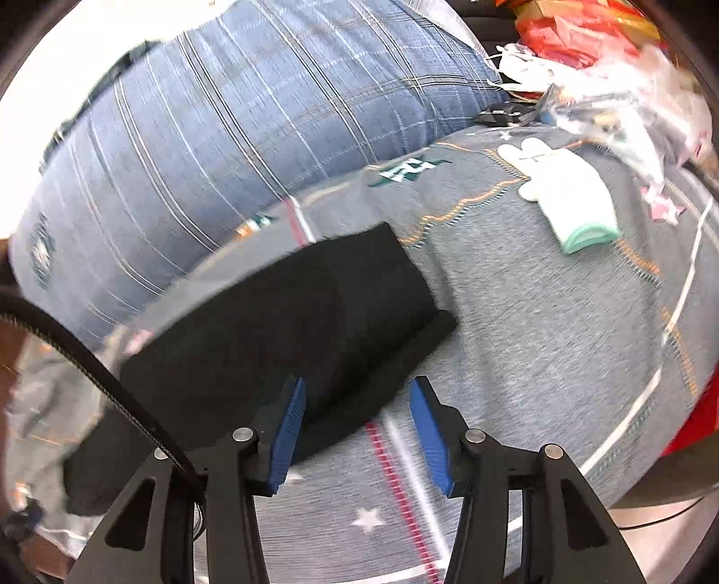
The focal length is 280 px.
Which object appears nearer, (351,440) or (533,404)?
(533,404)

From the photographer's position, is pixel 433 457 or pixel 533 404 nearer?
pixel 433 457

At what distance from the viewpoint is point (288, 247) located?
0.943ft

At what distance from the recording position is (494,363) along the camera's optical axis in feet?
0.479

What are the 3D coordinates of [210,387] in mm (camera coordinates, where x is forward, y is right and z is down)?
(176, -106, 56)

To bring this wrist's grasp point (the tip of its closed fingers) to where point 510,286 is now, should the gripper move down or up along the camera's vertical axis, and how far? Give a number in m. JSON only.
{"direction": "up", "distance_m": 0.052}

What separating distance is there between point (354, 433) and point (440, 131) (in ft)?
1.685

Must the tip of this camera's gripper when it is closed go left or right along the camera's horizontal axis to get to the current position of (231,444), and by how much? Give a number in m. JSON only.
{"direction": "left", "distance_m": 0.037}

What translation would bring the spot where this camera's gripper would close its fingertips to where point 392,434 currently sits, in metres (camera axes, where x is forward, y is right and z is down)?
(0.017, 0.020, 0.034)

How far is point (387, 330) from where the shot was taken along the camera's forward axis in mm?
162

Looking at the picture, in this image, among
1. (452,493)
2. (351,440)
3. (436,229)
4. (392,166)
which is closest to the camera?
(452,493)

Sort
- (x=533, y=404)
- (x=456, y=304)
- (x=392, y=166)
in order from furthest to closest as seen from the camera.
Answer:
(x=392, y=166), (x=456, y=304), (x=533, y=404)

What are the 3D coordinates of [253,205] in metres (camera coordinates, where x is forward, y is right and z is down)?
(0.424, -0.174, -0.179)

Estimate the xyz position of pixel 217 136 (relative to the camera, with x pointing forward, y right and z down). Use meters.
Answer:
(0.347, -0.227, -0.285)

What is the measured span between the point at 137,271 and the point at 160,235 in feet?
0.303

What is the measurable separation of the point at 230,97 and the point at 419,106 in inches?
12.82

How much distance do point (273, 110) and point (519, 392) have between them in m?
0.484

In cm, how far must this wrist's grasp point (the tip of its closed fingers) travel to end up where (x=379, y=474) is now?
5.7

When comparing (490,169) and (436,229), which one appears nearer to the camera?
(436,229)

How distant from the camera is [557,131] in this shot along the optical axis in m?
0.244

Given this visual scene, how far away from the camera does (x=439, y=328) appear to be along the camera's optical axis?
0.166 meters

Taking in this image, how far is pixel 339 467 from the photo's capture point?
14.4 centimetres

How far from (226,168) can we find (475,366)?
0.449 metres

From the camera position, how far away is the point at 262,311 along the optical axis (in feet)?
0.626

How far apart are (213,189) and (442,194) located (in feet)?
1.198

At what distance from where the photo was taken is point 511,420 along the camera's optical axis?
126 mm

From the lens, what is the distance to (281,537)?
12.6 centimetres
